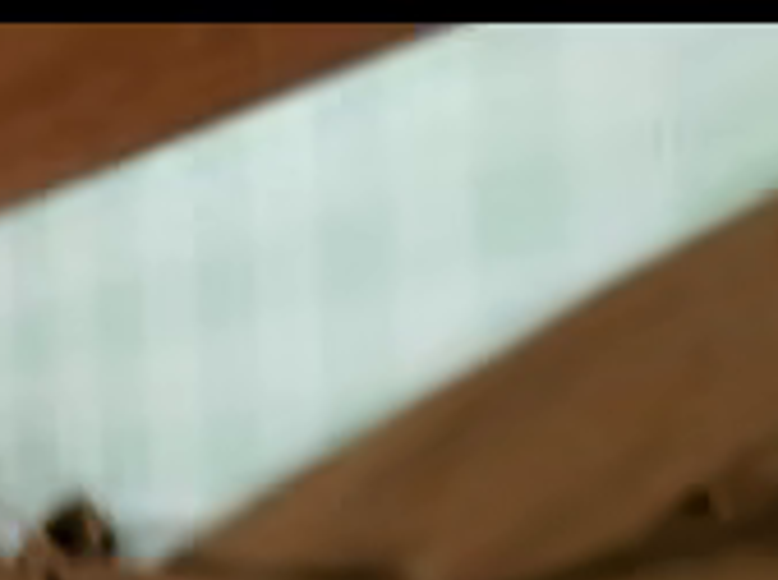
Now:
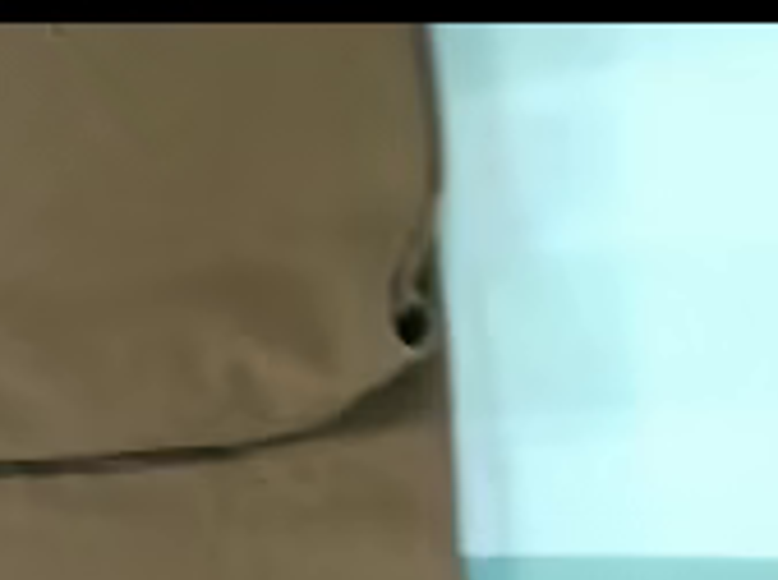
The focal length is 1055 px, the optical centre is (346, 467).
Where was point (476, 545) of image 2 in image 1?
out of view
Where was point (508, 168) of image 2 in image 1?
out of view
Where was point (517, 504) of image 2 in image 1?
out of view
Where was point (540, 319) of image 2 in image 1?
out of view
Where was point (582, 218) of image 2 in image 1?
out of view
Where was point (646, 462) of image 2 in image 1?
out of view
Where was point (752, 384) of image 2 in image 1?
out of view
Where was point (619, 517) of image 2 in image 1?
out of view
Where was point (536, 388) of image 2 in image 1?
out of view
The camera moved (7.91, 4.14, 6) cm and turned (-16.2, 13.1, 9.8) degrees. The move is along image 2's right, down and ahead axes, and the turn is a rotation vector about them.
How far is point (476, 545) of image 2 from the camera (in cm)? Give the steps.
Same point in image 1: out of view, so can't triangulate
Depth ≈ 30.6 cm
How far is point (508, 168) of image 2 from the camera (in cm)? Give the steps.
Same point in image 1: out of view, so can't triangulate
Depth ≈ 26.4 cm
